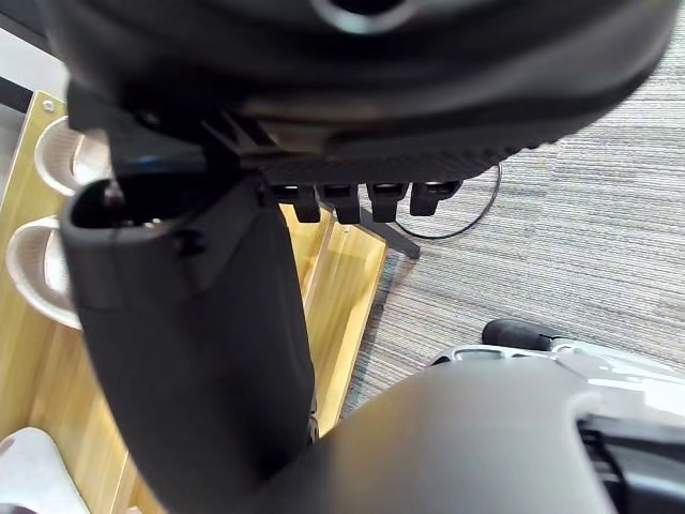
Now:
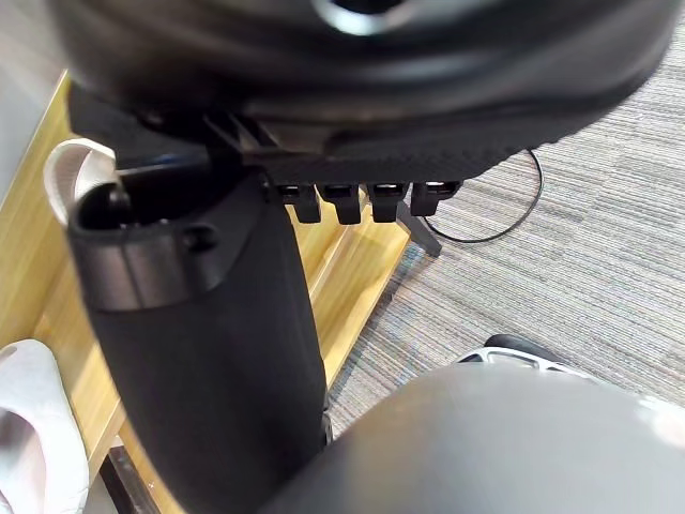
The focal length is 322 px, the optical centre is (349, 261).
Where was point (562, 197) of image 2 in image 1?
[521, 176]
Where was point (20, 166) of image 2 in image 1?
out of view
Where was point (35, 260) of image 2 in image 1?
[17, 348]
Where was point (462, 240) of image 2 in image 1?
[438, 237]
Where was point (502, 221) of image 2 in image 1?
[471, 211]
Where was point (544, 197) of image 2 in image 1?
[504, 180]
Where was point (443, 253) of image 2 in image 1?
[423, 253]
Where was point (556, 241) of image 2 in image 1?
[526, 219]
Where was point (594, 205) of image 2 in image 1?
[553, 177]
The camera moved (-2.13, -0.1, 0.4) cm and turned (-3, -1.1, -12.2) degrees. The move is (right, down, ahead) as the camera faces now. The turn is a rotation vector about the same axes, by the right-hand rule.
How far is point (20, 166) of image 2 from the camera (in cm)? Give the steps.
Same point in image 1: out of view, so can't triangulate
Depth by eye ≈ 31.6 cm
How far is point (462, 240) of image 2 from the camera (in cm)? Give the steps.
Same point in image 1: (438, 237)
Lens distortion: small
With the camera's turn undone = (438, 237) rotated by (3, 1.1, 12.2) degrees = (450, 240)
Parallax in x = 450 - 462 = -12 px
Pixels from centre = 450 - 349 = 101 px
Depth = (focal length × move right - pixels from centre × move ahead) / parallax = (322 × (-2.13) - 101 × 0.4) / (-12) = (-685.86 - 40.4) / (-12) = -726.26 / (-12) = 60.5 cm
